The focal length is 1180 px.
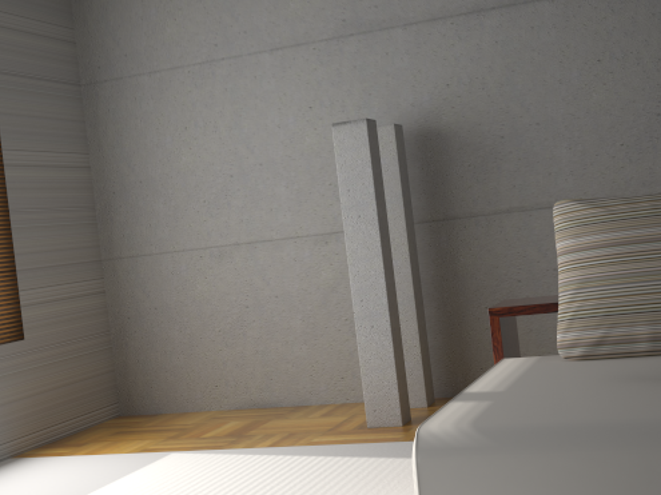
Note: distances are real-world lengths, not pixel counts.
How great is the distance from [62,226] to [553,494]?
5.04m

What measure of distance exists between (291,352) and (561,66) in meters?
2.44

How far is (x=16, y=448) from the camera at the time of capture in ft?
22.4

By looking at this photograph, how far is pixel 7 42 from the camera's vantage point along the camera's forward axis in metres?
7.21

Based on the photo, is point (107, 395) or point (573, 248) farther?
point (107, 395)

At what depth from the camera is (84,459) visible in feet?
21.2

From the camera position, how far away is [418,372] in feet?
23.2

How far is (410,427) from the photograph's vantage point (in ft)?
21.1

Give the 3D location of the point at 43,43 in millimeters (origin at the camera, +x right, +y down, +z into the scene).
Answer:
(-1887, -1347, 7629)

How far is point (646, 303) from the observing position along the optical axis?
437 cm

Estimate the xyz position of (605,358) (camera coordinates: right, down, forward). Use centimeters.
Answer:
(99, 40, 442)

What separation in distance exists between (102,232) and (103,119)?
782mm

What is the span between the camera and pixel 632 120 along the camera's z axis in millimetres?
6982

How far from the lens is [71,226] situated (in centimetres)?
772

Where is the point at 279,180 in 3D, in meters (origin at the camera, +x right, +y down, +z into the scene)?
(-0.33, -0.43, 7.64)

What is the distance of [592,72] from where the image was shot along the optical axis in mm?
7036

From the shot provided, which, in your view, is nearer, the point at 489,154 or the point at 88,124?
the point at 489,154

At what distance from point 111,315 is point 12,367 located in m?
1.26

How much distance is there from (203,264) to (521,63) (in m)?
2.41

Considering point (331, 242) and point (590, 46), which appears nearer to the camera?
point (590, 46)

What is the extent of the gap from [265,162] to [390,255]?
1415 mm

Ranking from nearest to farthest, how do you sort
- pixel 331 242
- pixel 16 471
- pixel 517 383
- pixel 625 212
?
pixel 517 383, pixel 625 212, pixel 16 471, pixel 331 242

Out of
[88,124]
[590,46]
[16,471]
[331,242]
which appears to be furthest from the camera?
[88,124]
